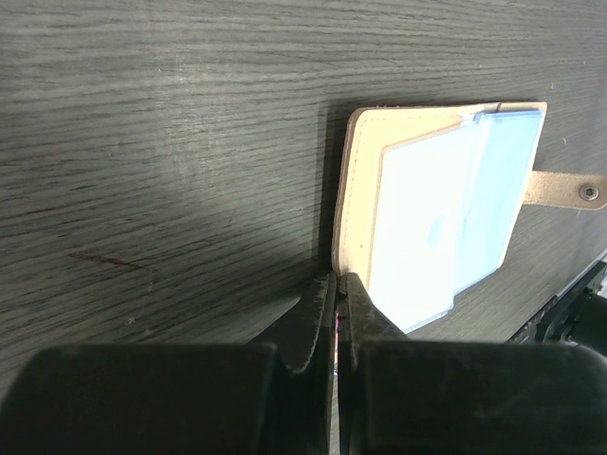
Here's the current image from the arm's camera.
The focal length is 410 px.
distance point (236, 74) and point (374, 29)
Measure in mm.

50 millimetres

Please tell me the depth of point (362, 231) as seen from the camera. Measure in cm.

14.6 centimetres

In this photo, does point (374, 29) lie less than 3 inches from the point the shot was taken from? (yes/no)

No

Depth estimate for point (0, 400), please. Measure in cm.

9.4 centimetres

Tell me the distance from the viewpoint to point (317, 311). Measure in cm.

10.2 centimetres

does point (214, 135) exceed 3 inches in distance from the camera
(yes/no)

Yes

